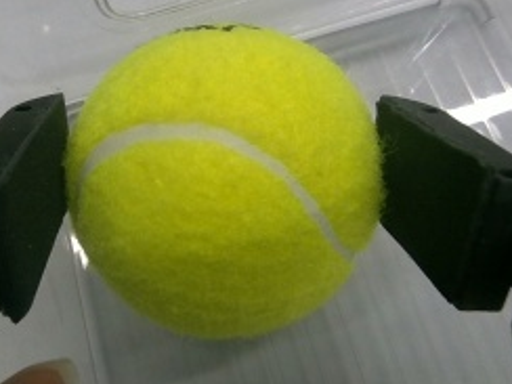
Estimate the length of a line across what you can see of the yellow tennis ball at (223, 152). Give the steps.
True size ≈ 5.3 cm
Endpoints: (223, 26), (223, 338)
Size in the image = 338 - 26 = 312 px
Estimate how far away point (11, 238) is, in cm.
7.2
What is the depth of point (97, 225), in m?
0.073
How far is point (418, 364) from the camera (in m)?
0.115
